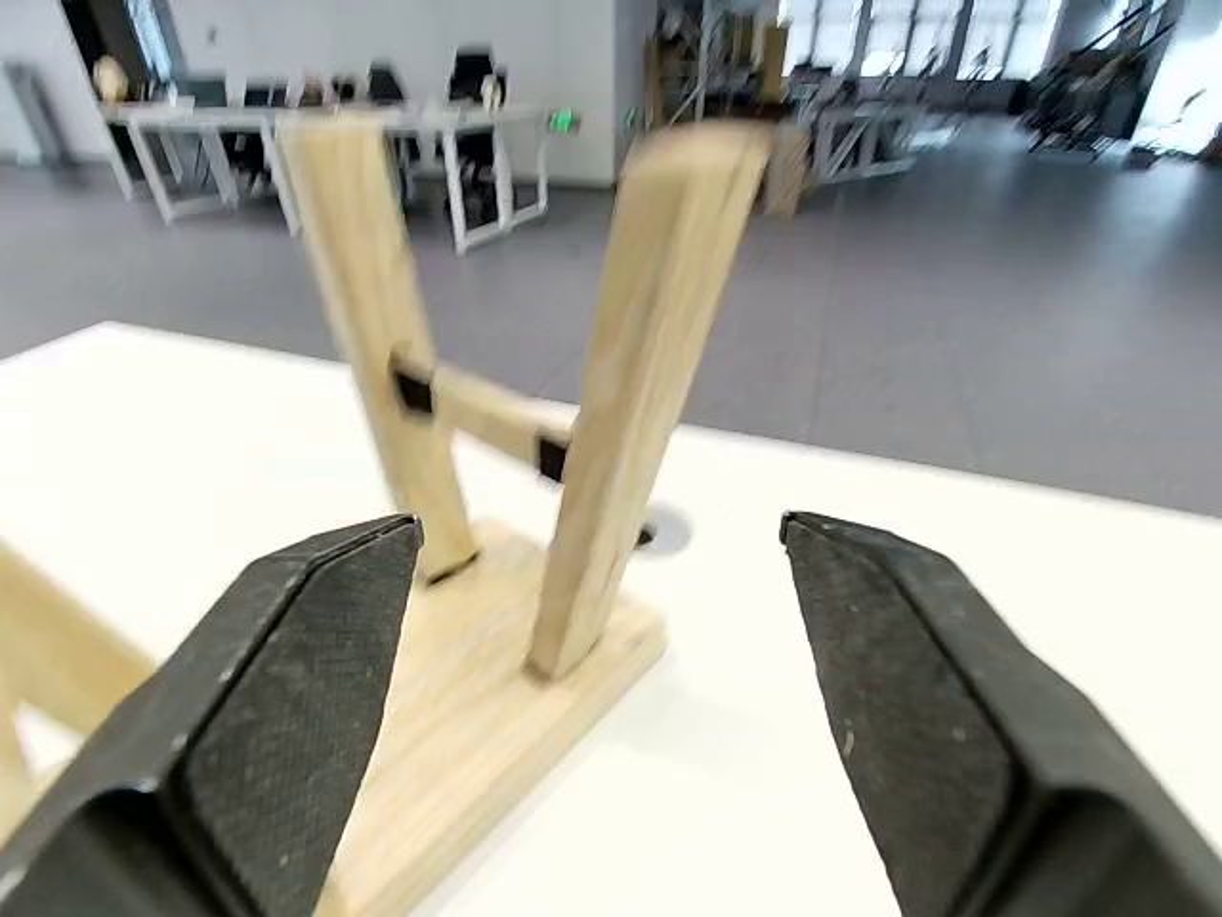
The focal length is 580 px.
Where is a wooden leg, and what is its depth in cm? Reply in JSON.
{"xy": [337, 157], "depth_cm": 18.6}
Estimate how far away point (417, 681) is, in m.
0.263
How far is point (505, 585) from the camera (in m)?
0.311
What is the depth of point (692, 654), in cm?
30.5
